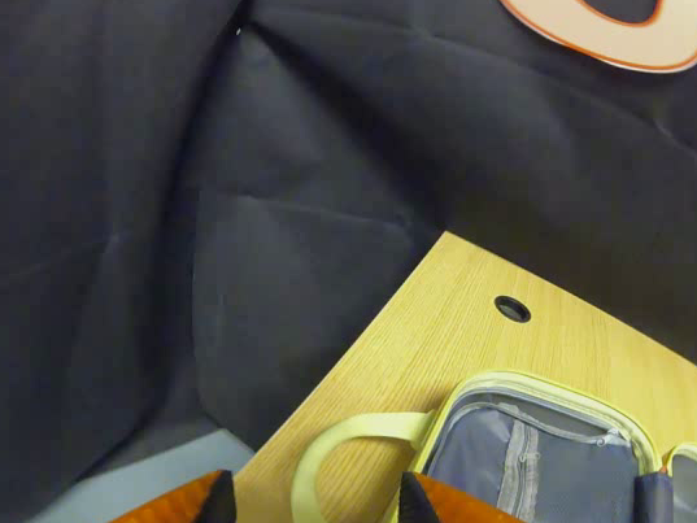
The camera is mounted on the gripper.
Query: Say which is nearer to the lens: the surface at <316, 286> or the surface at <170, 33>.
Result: surface at <170, 33>
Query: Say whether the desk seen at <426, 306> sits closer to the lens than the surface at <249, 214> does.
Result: Yes
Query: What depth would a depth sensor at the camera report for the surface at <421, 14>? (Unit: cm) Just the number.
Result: 49.8
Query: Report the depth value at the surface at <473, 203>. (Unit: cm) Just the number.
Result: 65.1
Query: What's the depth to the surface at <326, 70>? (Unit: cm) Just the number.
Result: 60.5
